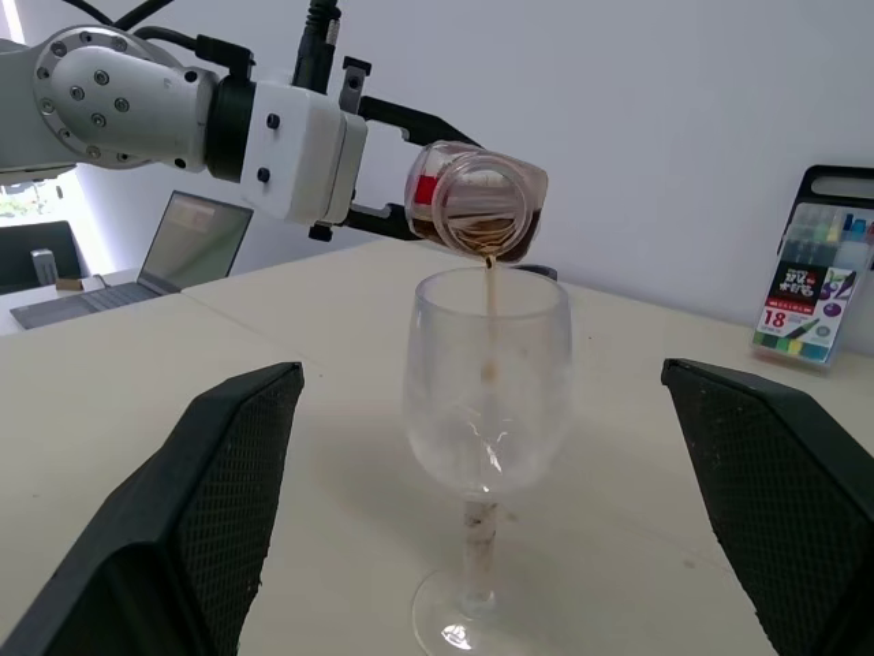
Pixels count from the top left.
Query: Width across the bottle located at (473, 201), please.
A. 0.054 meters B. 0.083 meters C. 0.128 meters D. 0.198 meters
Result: A.
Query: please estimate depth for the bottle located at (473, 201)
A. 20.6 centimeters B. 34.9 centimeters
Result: A.
